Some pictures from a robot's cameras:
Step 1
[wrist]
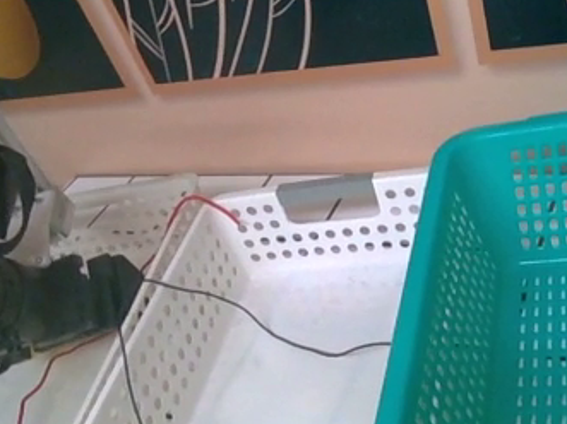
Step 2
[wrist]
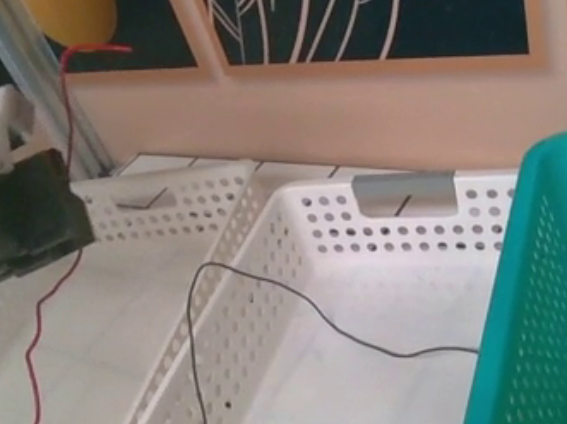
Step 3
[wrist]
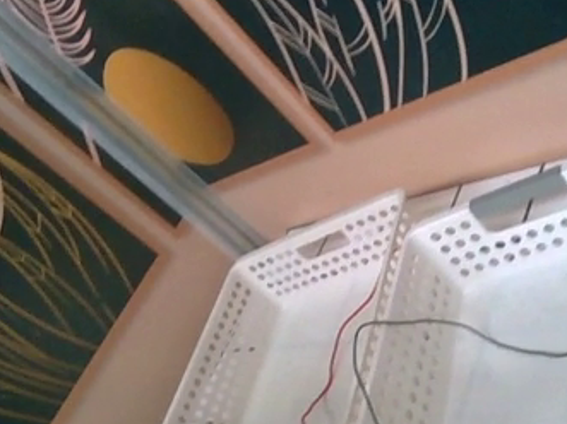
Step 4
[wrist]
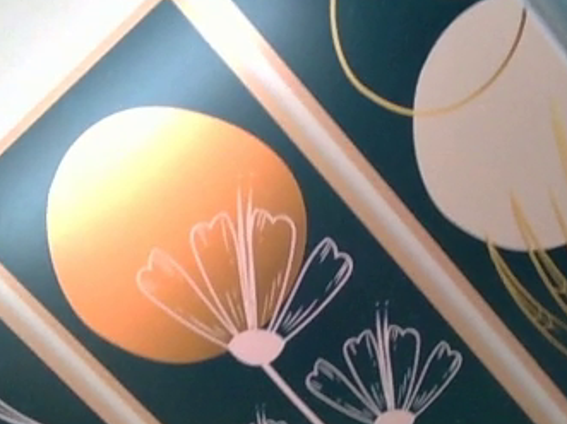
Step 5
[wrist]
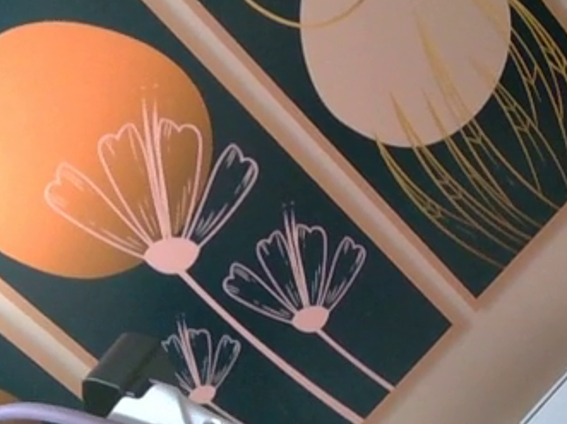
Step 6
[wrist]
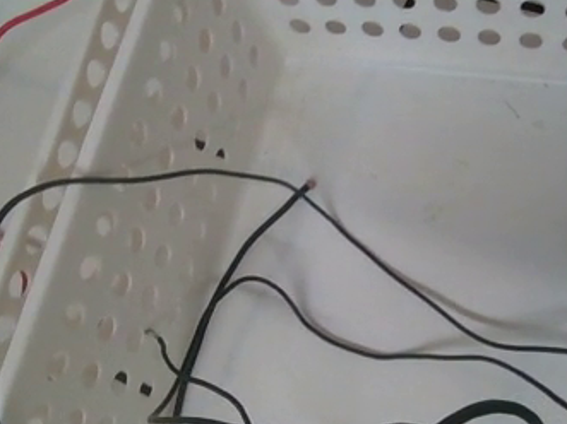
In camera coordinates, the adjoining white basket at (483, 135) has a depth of 24.9 cm.
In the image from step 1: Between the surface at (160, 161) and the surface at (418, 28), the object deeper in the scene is the surface at (160, 161).
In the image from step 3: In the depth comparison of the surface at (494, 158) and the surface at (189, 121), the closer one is the surface at (494, 158).
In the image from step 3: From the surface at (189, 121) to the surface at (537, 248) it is 47.5 cm.
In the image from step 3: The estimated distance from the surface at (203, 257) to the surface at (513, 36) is 54.3 cm.
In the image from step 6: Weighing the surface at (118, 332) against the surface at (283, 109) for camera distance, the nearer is the surface at (118, 332).
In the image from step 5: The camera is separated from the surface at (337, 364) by 77.5 cm.
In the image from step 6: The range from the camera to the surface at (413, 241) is 24.4 cm.
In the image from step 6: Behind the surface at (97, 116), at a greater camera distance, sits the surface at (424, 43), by 4.8 cm.
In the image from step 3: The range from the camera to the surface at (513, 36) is 57.1 cm.
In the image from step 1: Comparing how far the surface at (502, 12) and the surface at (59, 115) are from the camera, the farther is the surface at (59, 115).
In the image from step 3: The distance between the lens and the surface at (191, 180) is 94.4 cm.
